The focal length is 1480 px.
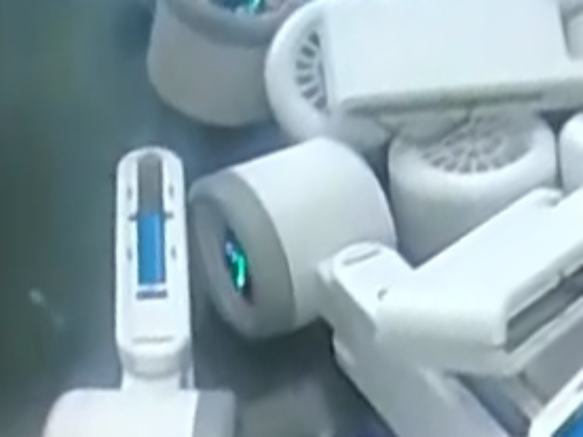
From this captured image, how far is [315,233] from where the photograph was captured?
0.512 meters

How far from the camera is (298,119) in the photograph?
53.0 cm

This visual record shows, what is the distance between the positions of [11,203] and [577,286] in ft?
1.452

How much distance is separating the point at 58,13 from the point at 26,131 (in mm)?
97

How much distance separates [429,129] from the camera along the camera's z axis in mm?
512

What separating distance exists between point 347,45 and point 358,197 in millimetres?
53

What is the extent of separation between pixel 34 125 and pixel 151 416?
0.346 m

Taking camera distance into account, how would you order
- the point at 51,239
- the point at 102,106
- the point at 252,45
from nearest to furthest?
the point at 252,45 → the point at 102,106 → the point at 51,239

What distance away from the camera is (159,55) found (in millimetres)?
606

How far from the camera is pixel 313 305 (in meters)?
0.488

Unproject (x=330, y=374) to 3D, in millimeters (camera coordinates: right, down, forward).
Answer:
(13, 52, 492)

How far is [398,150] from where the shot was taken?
1.705 ft

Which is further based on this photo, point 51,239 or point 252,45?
point 51,239

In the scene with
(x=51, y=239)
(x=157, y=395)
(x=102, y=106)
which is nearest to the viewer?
(x=157, y=395)

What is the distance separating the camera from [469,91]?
499mm

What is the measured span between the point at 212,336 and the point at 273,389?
0.091 feet

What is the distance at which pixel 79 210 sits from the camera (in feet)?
2.605

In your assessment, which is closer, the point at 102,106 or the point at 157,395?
the point at 157,395

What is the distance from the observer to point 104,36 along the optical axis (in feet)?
2.191

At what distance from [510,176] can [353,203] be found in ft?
0.180

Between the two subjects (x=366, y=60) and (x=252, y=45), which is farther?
(x=252, y=45)

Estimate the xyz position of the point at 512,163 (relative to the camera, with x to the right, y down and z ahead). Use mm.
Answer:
(74, -18, 496)

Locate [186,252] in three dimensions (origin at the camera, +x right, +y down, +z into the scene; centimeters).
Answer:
(-3.6, 1.2, 50.9)
